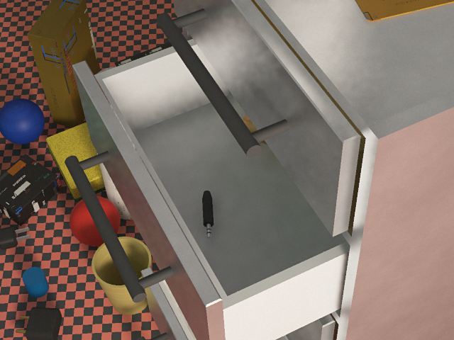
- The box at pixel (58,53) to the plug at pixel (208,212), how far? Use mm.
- About 510 millimeters.
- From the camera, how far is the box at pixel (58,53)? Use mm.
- About 1126 millimeters.
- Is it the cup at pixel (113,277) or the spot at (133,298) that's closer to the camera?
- The spot at (133,298).
